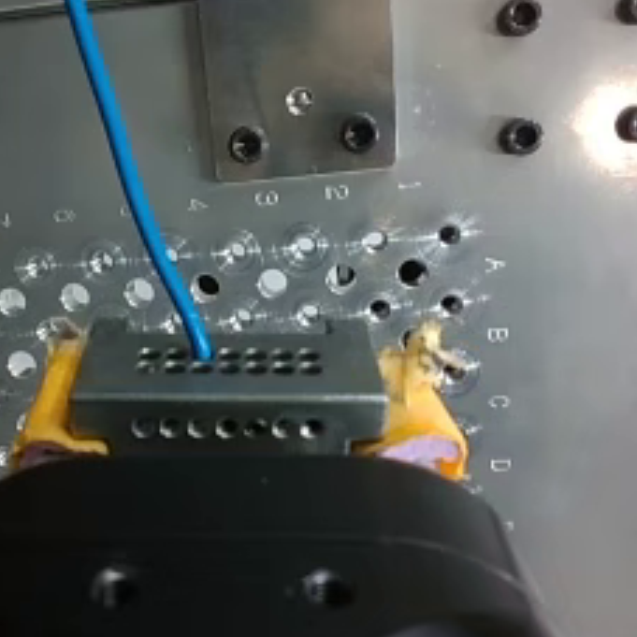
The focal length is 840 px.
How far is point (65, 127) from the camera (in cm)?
24.3
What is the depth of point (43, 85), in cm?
24.1
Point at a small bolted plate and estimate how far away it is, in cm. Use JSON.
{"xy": [296, 26], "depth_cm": 22.5}
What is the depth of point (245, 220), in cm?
24.4
